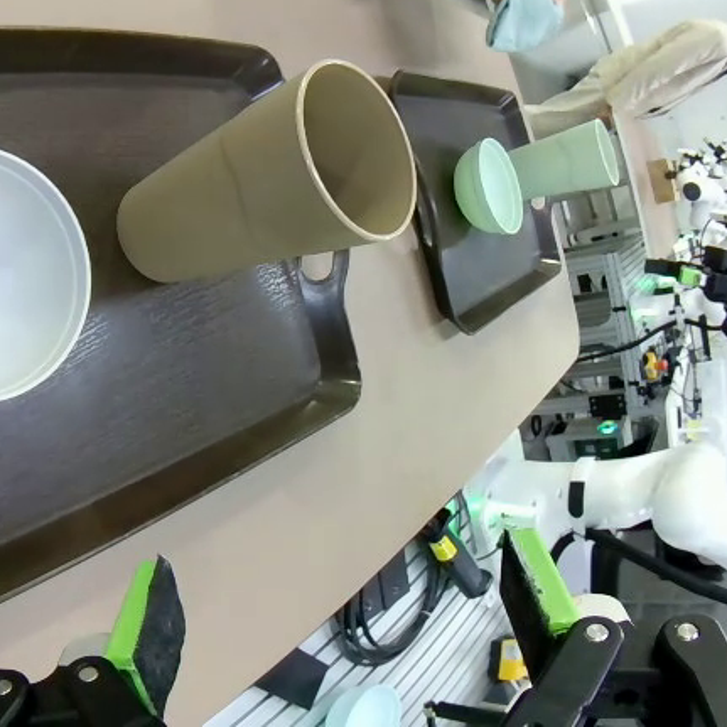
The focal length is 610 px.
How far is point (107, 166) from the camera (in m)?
0.377
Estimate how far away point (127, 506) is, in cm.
35.0
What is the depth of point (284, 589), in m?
0.479
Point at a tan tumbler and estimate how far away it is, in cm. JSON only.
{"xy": [307, 174], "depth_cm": 26.0}
